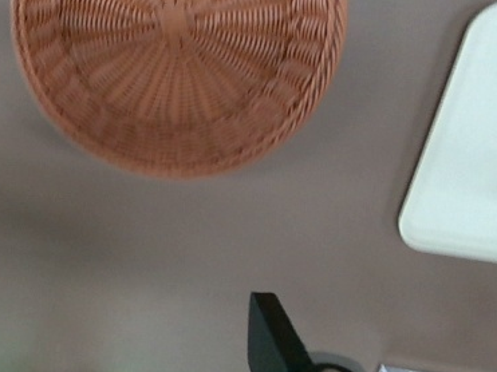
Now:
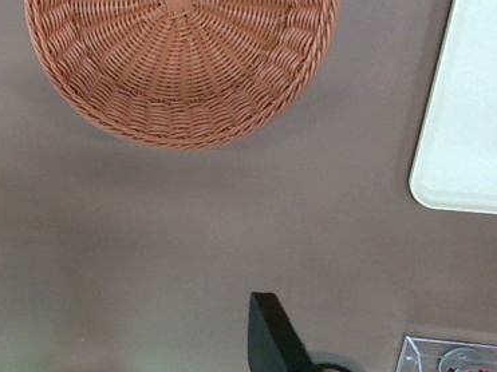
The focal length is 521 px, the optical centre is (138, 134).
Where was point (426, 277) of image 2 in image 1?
[407, 312]
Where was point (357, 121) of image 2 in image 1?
[350, 156]
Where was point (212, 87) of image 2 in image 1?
[204, 115]
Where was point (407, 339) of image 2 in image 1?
[382, 368]
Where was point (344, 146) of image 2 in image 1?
[336, 180]
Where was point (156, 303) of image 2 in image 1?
[133, 318]
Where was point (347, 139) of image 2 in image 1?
[339, 174]
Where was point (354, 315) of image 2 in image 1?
[331, 343]
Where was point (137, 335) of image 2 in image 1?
[113, 347]
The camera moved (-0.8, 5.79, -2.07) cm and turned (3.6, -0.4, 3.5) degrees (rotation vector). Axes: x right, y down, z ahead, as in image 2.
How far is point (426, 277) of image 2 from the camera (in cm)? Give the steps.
Match in image 1: (407, 312)
Lens distortion: small
Without the rotation = (407, 312) rotated by (-3.6, 0.4, -3.5) degrees = (430, 333)
Shift in y = 333 - 277 = 56 px
Pixels from centre = 333 - 134 = 199 px
Depth = (focal length * move down - pixels from centre * move ahead) / shift = (521 * 5.79 - 199 * (-2.07)) / 56 = (3016.59 - (-411.93)) / 56 = 3428.52 / 56 = 61.2 cm
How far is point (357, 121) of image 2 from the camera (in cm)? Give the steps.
Match in image 1: (350, 156)
Lens distortion: small
Without the rotation = (350, 156) rotated by (-3.6, 0.4, -3.5) degrees = (357, 176)
Shift in y = 176 - 121 = 55 px
Pixels from centre = 176 - 134 = 42 px
Depth = (focal length * move down - pixels from centre * move ahead) / shift = (521 * 5.79 - 42 * (-2.07)) / 55 = (3016.59 - (-86.94)) / 55 = 3103.53 / 55 = 56.4 cm
